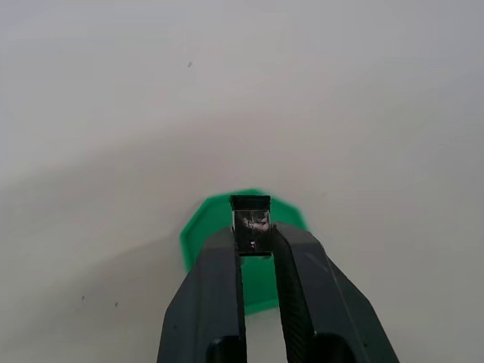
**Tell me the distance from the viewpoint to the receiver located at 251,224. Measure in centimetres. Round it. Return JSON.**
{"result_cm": 10}

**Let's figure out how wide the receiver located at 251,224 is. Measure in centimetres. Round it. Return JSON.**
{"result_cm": 1}

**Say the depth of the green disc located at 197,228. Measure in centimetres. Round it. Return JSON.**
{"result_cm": 12}

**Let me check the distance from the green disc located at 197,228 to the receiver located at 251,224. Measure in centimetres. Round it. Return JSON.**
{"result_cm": 3}

